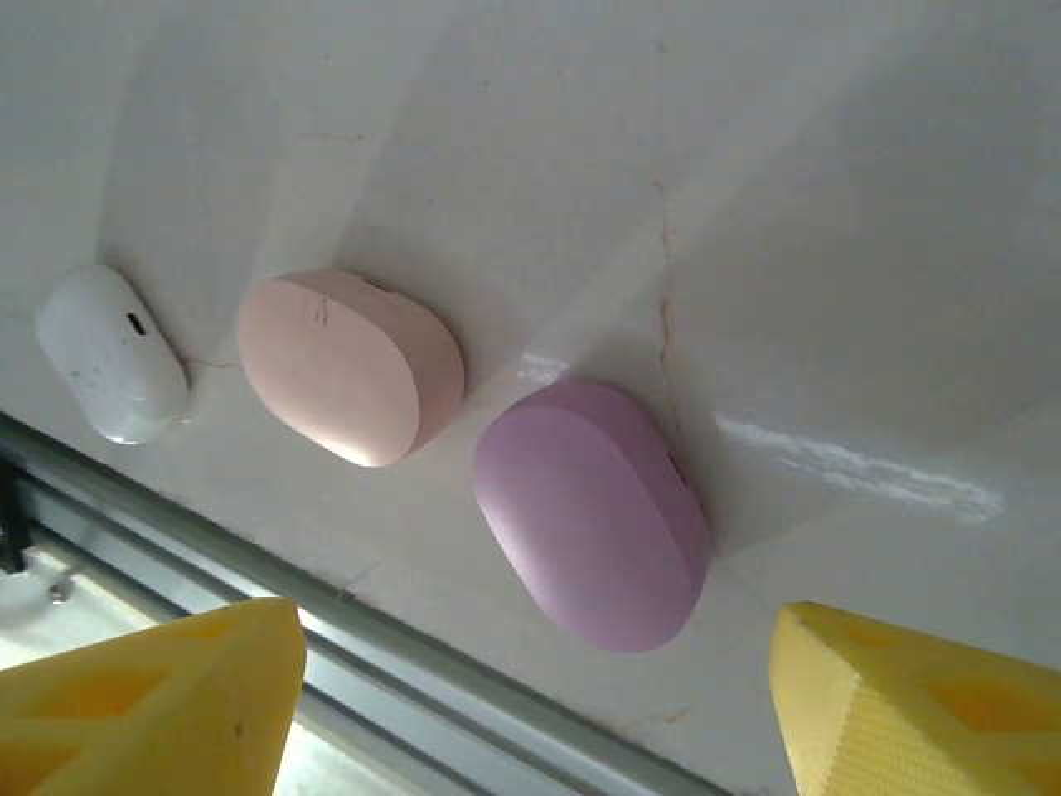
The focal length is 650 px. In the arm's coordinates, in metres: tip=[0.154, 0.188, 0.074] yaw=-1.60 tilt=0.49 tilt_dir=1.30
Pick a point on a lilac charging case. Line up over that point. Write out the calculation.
Lilac charging case: at (594, 514)
Where the gripper would land: (631, 505)
Error right in the picture ~ -0.008 m
Error up in the picture ~ -0.004 m
Picture right, in the arm's axes = (cos(yaw), sin(yaw)) = (cos(-1.60), sin(-1.60)) = (-0.029, -1.000)
Picture up, in the arm's axes = (-sin(yaw), cos(yaw)) = (1.000, -0.029)
Move = error right * picture right + error up * picture up = -0.008 * (-0.029, -1.000) + (-0.004) * (1.000, -0.029) = (-0.004, 0.008) m
New position = tip + move = (0.154, 0.188) + (-0.004, 0.008) = (0.150, 0.196) m
Distance to move = sqrt((-0.004)**2 + 0.008**2) = 0.009 m
Lined up before the move (within 0.02 m)? 0.009 < 0.02, so yes
